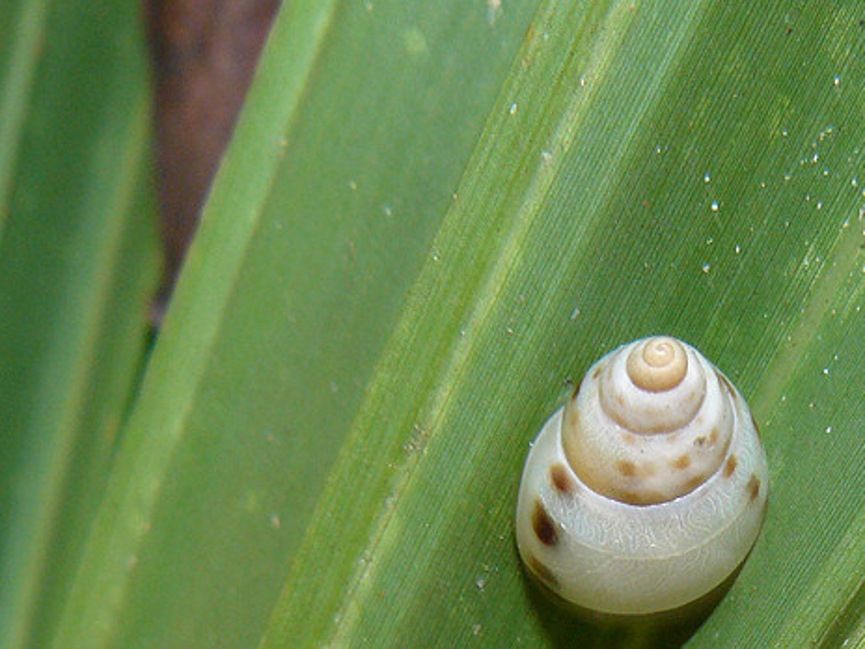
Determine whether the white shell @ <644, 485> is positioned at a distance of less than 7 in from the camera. yep
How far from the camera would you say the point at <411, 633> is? 3.3 in
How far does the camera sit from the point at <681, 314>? 3.2 in
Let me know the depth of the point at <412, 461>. 3.2 in
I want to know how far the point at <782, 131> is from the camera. 3.0 in
